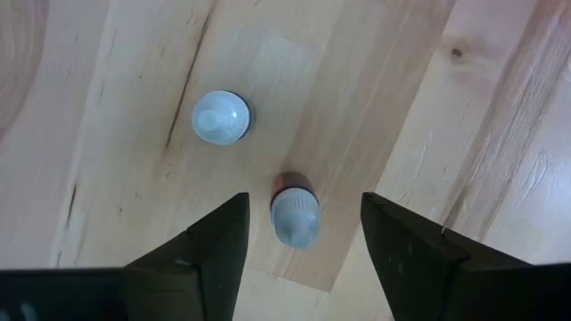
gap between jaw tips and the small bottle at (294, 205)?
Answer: Around 1.4 cm to the small bottle at (294, 205).
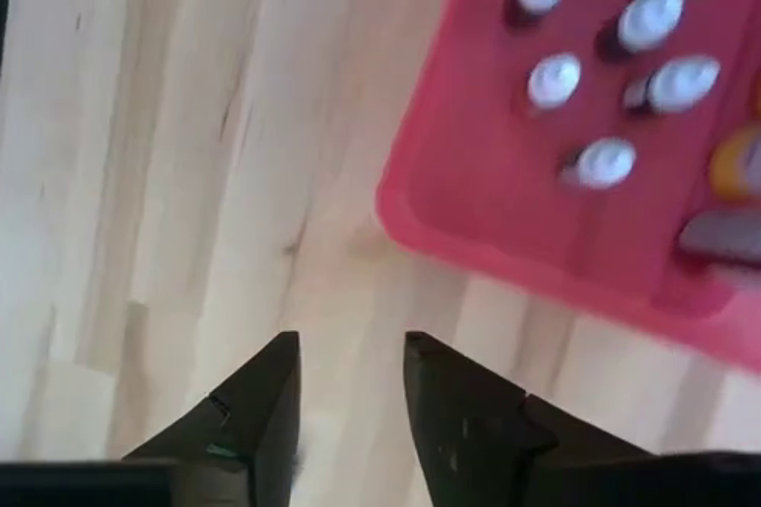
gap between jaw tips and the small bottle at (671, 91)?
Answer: Around 18.1 cm to the small bottle at (671, 91).
